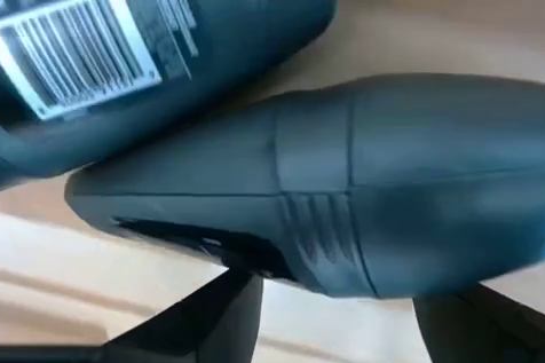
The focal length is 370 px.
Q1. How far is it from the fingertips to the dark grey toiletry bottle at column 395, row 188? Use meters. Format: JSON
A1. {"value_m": 0.051}

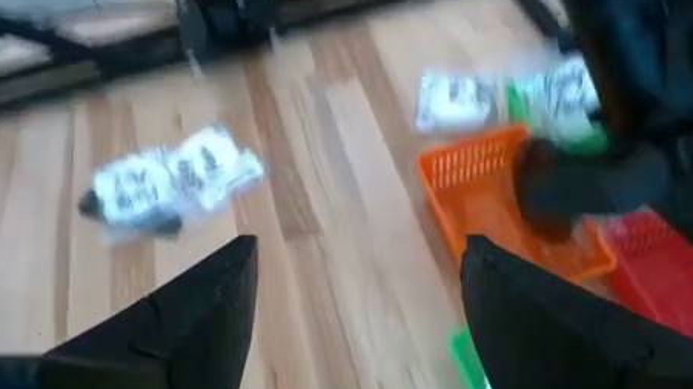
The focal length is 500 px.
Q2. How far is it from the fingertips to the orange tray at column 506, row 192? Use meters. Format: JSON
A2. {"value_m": 0.419}

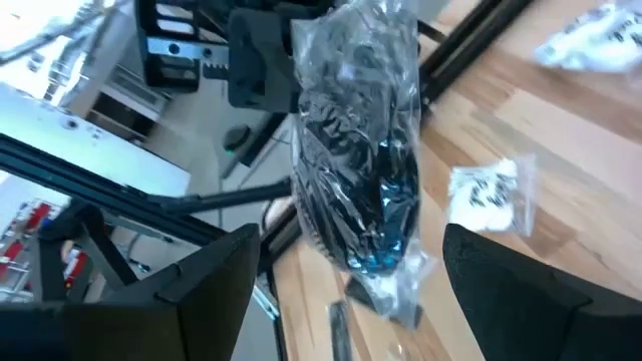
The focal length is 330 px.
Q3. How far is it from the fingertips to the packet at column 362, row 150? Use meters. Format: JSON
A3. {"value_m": 0.037}

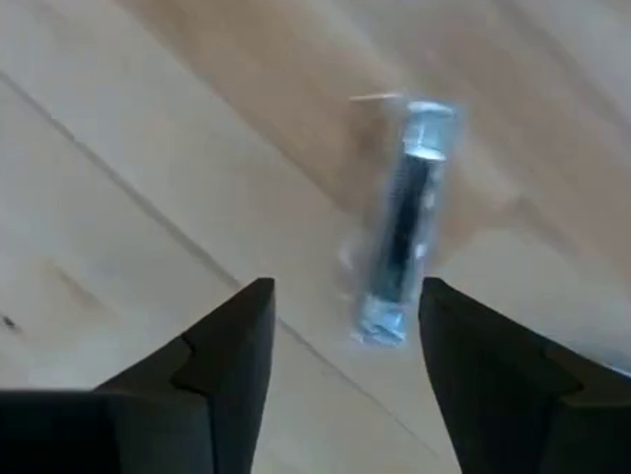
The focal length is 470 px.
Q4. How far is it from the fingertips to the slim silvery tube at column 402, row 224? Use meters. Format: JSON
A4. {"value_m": 0.049}

